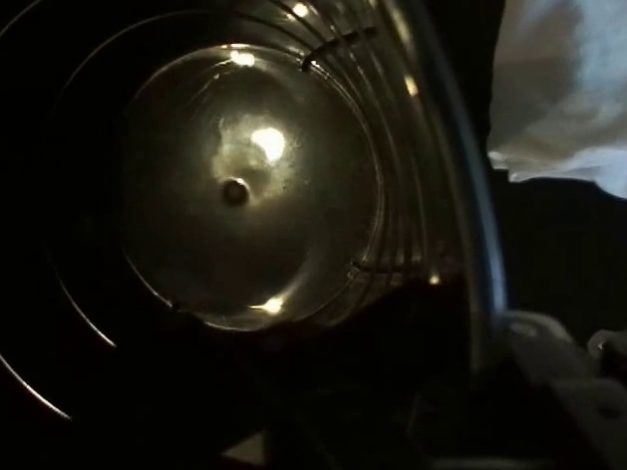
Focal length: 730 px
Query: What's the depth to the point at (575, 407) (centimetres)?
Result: Roughly 10.0 cm from the viewpoint.
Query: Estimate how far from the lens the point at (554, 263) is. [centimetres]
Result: About 43.2 cm.
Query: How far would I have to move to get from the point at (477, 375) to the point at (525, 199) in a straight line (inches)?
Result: Somewhere around 12.9 in.
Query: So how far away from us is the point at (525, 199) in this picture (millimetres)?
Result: That's 424 mm.
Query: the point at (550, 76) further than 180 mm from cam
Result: Yes.
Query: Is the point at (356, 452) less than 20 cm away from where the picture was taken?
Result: Yes.
